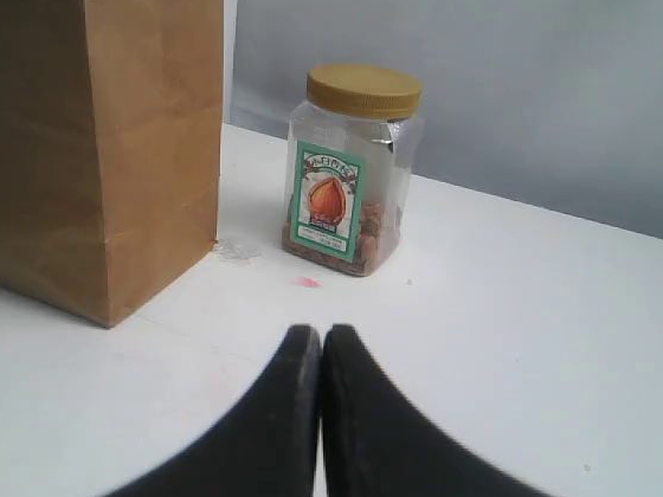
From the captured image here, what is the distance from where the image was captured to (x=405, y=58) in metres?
0.79

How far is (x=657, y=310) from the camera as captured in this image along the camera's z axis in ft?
1.73

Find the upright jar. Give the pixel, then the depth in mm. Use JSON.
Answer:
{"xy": [352, 169], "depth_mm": 460}

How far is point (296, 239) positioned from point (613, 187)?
0.45 metres

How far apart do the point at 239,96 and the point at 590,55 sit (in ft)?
1.68

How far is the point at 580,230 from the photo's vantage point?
64.9 centimetres

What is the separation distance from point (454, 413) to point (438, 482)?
0.34m

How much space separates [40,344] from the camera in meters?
0.39

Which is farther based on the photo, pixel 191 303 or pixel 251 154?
pixel 251 154

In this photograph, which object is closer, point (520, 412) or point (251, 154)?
point (520, 412)

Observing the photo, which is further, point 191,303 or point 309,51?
point 309,51

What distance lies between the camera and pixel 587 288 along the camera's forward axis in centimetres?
54.6

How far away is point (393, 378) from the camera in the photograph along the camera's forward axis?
0.41 meters

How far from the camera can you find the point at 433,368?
422 millimetres

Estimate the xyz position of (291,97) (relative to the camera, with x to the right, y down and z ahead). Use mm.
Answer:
(-62, -235, 901)

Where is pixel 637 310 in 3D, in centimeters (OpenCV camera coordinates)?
(26.6, 5.4, 52.4)

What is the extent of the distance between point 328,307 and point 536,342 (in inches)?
6.49

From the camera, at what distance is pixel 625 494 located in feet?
1.16
